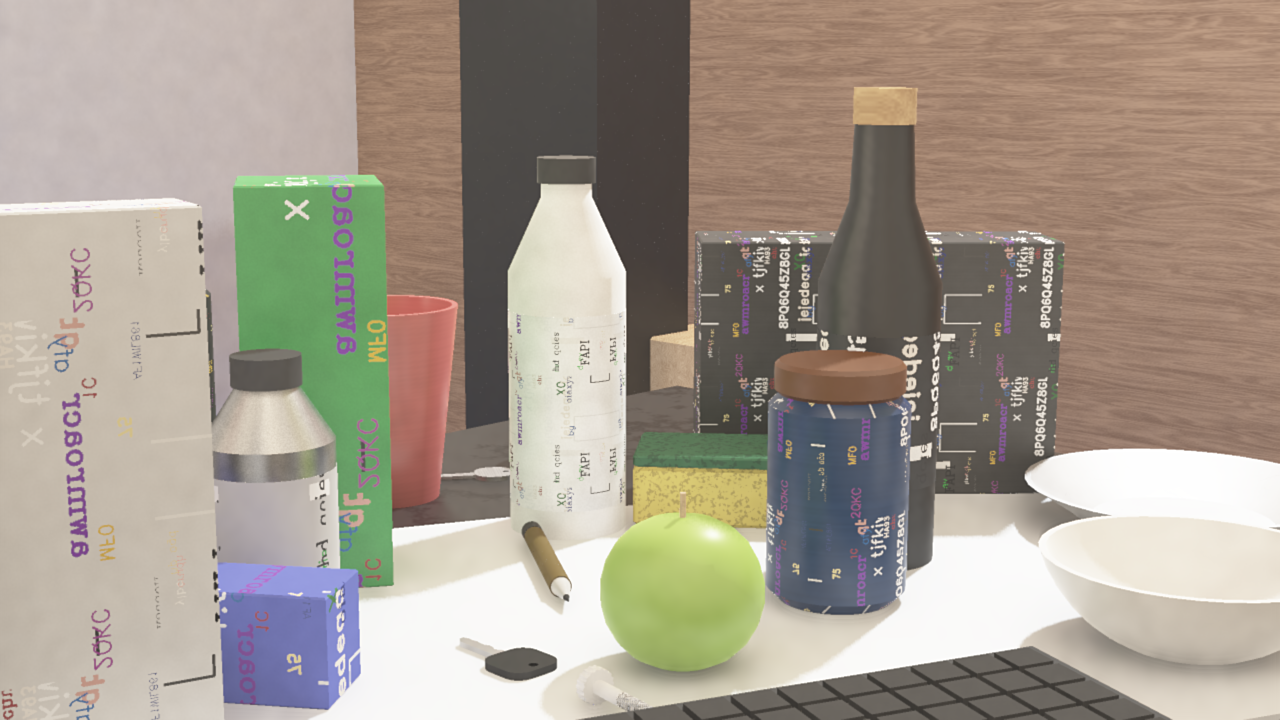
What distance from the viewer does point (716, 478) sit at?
864 mm

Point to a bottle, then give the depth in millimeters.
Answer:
(274,467), 675 millimeters

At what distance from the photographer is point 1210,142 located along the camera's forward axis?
10.085 feet

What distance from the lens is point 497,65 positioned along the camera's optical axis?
2526 mm

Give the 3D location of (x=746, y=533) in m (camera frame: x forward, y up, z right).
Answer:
(0.860, -0.091, 0.056)

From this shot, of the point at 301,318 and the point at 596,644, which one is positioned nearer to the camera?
the point at 596,644

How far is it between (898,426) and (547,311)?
0.199 metres

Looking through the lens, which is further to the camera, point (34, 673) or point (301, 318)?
point (301, 318)

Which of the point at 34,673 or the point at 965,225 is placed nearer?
the point at 34,673

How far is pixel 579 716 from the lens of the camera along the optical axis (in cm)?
61.6

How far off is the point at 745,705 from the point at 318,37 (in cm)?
413.6

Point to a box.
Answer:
(336, 326)

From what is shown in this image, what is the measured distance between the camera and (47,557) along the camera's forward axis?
0.548 meters

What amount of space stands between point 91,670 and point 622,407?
1.159ft

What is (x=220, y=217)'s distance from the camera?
14.148 feet

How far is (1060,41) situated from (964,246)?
247.9 cm

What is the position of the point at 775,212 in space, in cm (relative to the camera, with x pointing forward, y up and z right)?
(373.7, 33.6, 30.9)

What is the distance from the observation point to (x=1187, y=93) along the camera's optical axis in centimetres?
309.0

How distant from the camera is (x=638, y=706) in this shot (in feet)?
1.977
